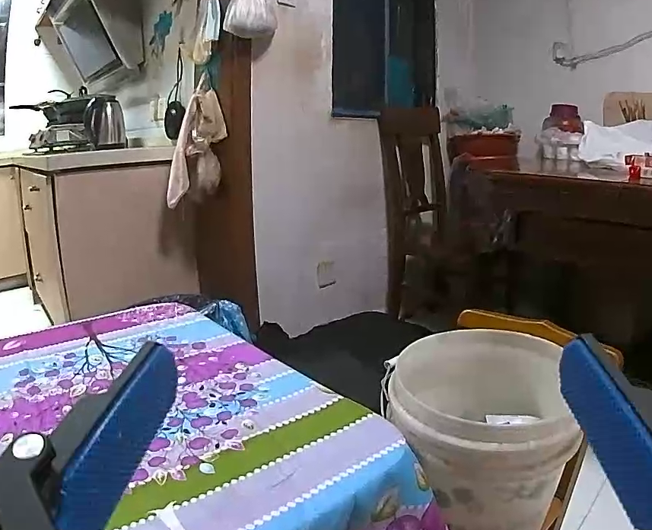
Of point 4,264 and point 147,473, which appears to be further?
point 4,264

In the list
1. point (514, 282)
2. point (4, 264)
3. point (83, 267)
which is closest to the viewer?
point (83, 267)

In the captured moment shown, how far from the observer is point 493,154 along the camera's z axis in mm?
1940

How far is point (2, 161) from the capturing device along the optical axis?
222.1cm

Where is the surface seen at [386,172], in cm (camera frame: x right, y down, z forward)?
(24.0, -37.0, 183.4)

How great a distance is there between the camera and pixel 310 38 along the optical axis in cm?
145.1

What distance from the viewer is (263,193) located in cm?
145.4

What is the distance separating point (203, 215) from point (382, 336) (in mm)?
727

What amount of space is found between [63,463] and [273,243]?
145.8cm

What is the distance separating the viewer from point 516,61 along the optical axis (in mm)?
1949

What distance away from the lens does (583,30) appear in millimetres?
1660

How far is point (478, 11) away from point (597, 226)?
1655mm

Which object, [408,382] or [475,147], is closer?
[408,382]

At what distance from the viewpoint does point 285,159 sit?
1487 millimetres

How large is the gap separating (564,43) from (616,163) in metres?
1.104

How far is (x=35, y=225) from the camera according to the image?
1668 mm

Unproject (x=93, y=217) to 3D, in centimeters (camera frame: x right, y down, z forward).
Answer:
(-74.7, -13.4, 135.9)
